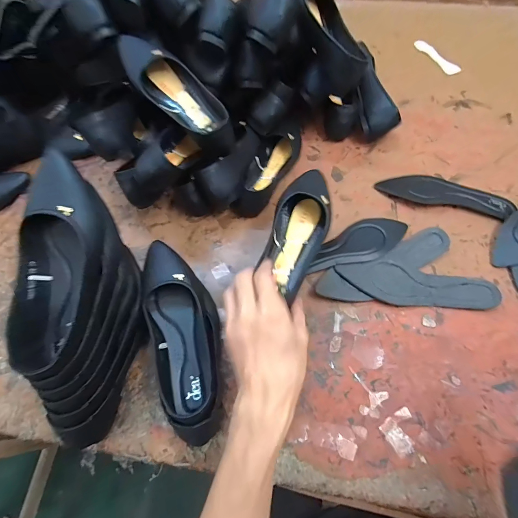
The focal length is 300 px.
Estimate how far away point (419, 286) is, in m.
0.474
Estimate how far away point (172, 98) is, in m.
0.465
